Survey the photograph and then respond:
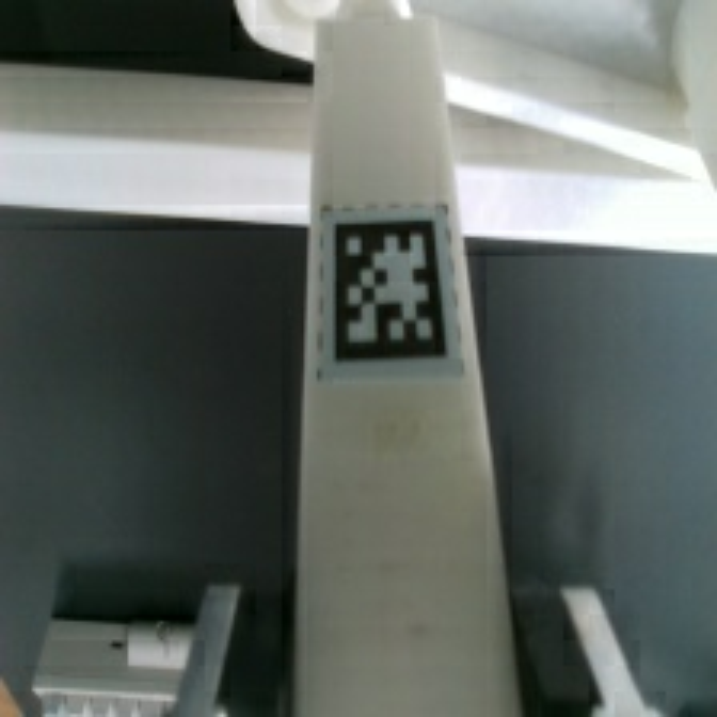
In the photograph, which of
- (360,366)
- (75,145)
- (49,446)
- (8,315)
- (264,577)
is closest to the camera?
(360,366)

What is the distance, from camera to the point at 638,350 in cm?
28.4

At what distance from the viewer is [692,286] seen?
0.266 metres

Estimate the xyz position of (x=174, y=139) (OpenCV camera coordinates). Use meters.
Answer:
(-0.074, -0.047, 0.198)

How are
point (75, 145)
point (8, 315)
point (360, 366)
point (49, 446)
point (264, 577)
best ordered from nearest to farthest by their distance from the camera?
point (360, 366)
point (75, 145)
point (8, 315)
point (49, 446)
point (264, 577)

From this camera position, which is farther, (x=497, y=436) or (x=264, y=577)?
(x=264, y=577)

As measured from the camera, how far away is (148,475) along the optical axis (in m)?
0.332

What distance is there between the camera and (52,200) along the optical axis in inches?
8.03

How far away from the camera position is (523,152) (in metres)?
0.201

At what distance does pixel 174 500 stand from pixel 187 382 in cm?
7.1

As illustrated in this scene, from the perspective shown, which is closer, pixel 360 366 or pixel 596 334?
pixel 360 366

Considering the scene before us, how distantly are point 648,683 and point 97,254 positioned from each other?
477 mm

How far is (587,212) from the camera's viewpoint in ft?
0.686

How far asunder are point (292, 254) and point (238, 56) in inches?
2.48

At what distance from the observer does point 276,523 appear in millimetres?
353

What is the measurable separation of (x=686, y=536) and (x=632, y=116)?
0.754 ft

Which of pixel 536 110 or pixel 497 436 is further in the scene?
pixel 497 436

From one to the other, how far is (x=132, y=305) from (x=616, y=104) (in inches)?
9.49

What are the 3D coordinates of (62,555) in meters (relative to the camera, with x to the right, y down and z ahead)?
(-0.219, 0.083, 0.369)

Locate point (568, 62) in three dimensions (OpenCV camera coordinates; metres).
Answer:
(0.086, -0.069, 0.213)

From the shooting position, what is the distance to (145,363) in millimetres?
290

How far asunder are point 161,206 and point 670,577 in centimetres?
38.0

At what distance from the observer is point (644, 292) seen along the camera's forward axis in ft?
0.876
